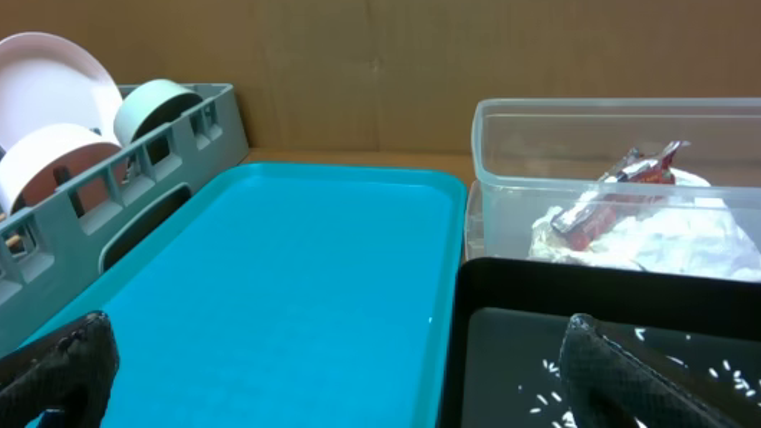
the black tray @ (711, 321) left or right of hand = right
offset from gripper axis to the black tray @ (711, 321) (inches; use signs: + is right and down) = [9.8, 5.9]
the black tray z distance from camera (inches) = 12.1
